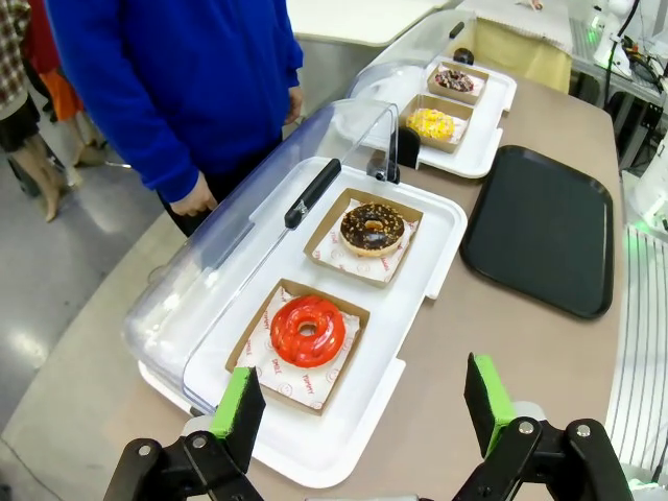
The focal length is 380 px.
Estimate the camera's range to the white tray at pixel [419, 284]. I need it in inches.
around 20.3 inches
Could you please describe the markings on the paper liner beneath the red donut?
The white paper is printed with small red lettering and designs.
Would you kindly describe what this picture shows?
A robot gripper is positioned over a table with donuts in cardboard boxes on white display trays, a black tray to the right, and a person in a blue top standing nearby.
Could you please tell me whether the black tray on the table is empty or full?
Empty
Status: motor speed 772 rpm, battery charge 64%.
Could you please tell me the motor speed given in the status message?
The motor speed is 772 rpm.
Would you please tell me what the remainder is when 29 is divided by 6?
Five
